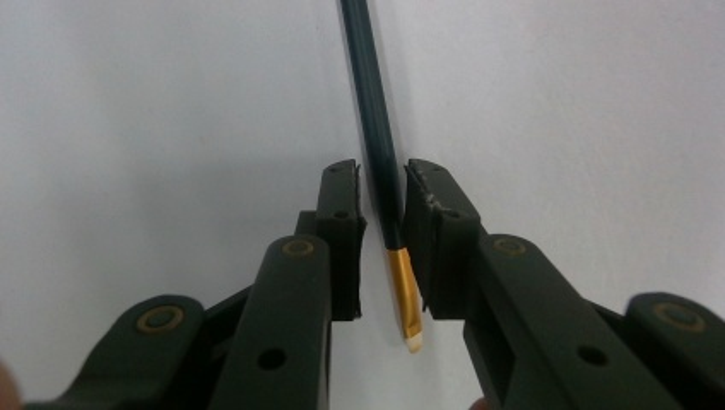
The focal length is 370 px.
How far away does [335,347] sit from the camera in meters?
0.13

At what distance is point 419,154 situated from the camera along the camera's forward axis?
0.358ft

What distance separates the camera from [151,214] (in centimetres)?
11.2

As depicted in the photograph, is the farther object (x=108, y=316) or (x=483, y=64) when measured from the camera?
(x=108, y=316)

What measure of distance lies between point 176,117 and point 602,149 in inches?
4.90

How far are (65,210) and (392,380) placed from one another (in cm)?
12.2

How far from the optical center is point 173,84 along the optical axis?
0.328 feet

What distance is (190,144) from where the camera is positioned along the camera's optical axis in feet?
0.35

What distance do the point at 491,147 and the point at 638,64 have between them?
46 mm

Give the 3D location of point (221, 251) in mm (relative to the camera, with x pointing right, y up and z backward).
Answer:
(-44, -15, -117)

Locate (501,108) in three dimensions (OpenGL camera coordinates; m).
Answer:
(0.040, 0.027, -0.106)

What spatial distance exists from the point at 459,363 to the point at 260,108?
4.40 inches

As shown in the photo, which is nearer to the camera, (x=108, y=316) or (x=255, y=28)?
(x=255, y=28)

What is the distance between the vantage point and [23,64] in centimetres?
9.6

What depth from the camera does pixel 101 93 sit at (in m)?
0.10

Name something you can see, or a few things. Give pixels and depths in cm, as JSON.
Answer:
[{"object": "brush", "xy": [377, 128], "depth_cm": 10.4}]

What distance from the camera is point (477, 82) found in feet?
0.34
